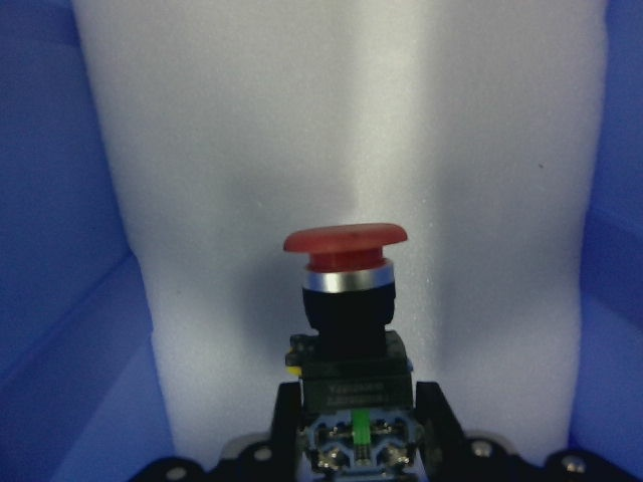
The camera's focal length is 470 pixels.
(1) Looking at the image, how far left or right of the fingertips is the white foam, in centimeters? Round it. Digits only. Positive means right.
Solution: -3
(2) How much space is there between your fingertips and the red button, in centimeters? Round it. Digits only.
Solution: 6
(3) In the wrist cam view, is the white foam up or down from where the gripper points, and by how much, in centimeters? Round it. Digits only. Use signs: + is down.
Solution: -10
